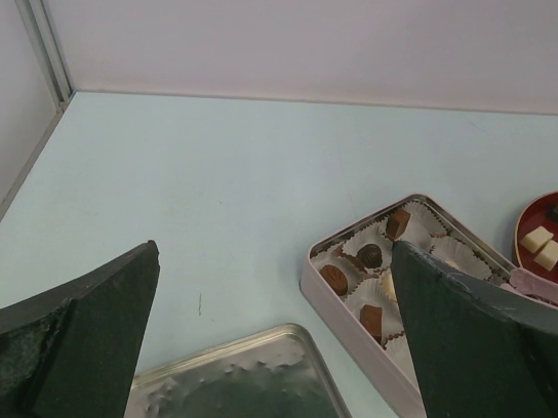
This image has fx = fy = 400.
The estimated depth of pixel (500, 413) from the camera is 3.0 inches.
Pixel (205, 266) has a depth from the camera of 17.5 inches.
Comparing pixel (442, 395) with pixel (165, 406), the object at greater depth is pixel (165, 406).
